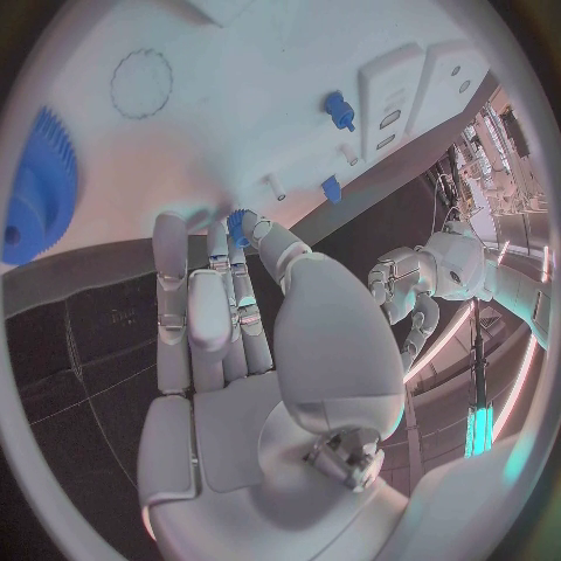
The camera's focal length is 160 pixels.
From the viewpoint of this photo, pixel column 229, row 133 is 0.07 m away.
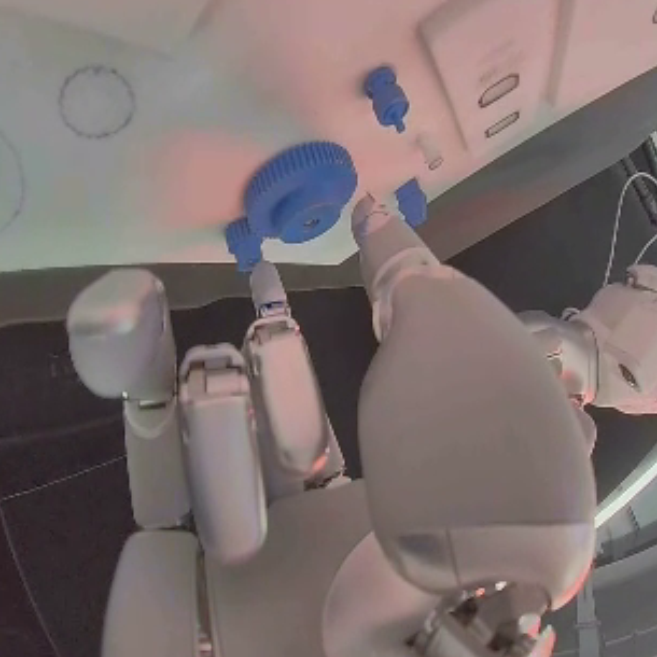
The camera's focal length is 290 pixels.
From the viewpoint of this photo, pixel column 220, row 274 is 0.22 m away.
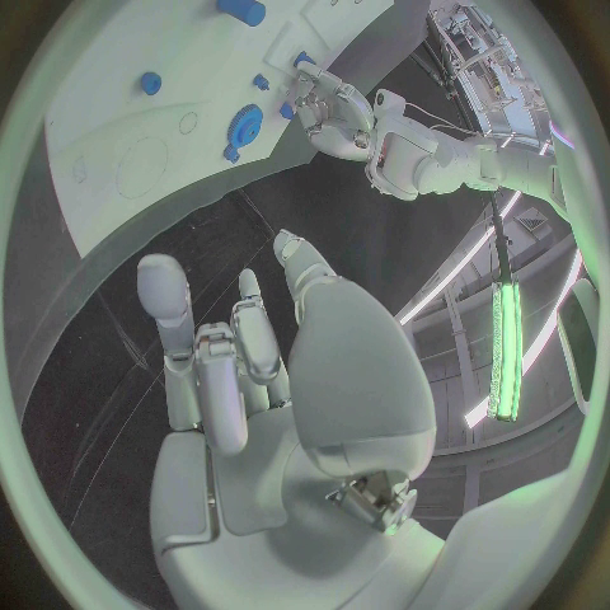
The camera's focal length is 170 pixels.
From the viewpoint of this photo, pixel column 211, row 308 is 0.73 m away.
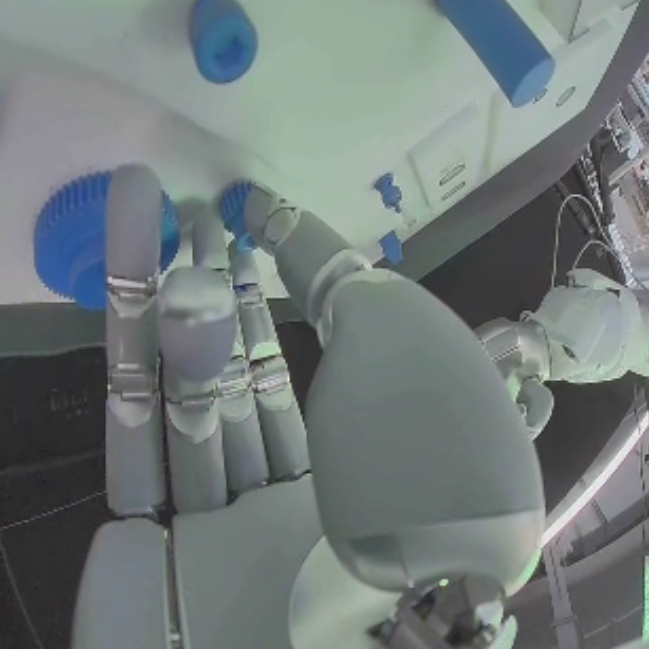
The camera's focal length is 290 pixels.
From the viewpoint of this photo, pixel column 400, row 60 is 0.08 m away.
